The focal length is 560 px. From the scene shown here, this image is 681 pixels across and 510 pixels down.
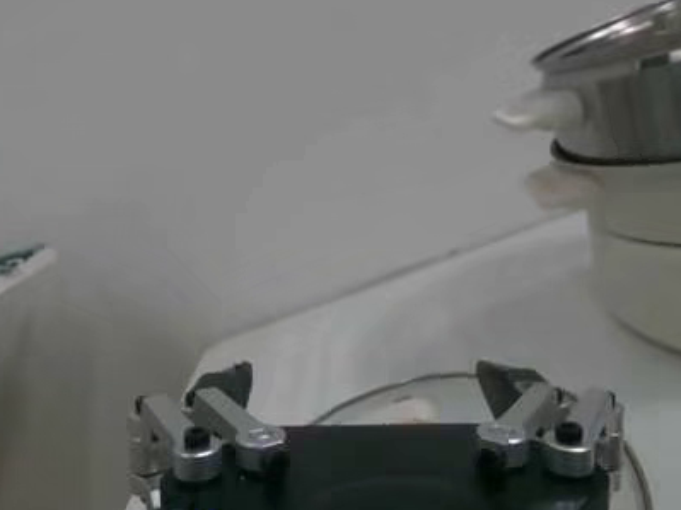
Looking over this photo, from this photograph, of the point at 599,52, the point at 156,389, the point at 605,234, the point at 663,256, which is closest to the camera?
the point at 599,52

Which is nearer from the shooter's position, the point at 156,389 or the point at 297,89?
the point at 297,89

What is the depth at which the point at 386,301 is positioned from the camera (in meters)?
0.68

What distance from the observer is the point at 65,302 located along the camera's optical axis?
775 mm

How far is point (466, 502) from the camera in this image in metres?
0.14

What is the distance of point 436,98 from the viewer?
0.68 metres

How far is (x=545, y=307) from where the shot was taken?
20.65 inches

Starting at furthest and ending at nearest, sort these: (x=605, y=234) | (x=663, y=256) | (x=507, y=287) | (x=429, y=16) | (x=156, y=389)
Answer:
(x=156, y=389), (x=429, y=16), (x=507, y=287), (x=605, y=234), (x=663, y=256)

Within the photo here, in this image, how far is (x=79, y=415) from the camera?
32.61 inches

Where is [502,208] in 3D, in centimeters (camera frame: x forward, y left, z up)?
(71.8, -20.7, 5.9)

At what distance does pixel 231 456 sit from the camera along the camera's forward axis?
172 millimetres

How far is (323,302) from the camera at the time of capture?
0.75 meters

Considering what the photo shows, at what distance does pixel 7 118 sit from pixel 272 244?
37.1 centimetres

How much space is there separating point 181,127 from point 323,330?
0.31m

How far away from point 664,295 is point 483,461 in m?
0.28

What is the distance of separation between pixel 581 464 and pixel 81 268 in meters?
0.74

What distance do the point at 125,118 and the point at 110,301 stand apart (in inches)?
9.90

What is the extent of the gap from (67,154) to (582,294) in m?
0.63

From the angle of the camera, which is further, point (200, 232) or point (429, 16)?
point (200, 232)

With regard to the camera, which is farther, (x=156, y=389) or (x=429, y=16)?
(x=156, y=389)

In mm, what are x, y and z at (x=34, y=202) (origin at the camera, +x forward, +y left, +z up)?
(732, 404, 70)

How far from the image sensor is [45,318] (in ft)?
2.57

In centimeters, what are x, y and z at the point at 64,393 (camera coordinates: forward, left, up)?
(81.8, 40.5, -20.2)
